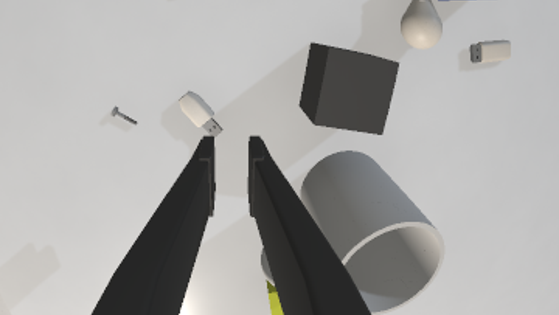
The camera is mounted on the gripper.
- From where this photo was taken, how far away is the bulb at (421,17)?
- Somewhere near 19.1 cm.
- The mug at (367,213) and the plug at (199,112): which is further from the camera?
- The plug is the more distant one.
- Has the cube at (348,89) got more than 14 cm of space between it and the camera?
- yes
- Tell me how far into the scene the surface at (216,6) sits, measured from the camera.
- Depth: 19.7 cm.
- What's the camera depth reading for the surface at (489,281)?
- The camera is 34.5 cm from the surface at (489,281).
- From this vantage point, how far off is the surface at (201,131)?
- I'd say 22.7 cm.
